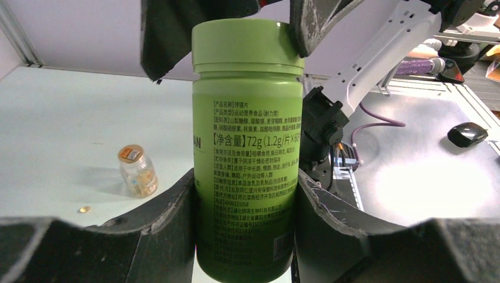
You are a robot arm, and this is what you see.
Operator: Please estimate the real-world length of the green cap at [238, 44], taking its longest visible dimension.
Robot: 3.9 cm.
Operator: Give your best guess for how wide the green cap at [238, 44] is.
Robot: 1.7 cm.
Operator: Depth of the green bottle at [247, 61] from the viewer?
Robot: 9.0 cm.
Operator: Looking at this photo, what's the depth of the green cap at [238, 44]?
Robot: 8.9 cm.
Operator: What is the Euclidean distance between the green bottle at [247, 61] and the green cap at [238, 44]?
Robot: 0.7 cm.
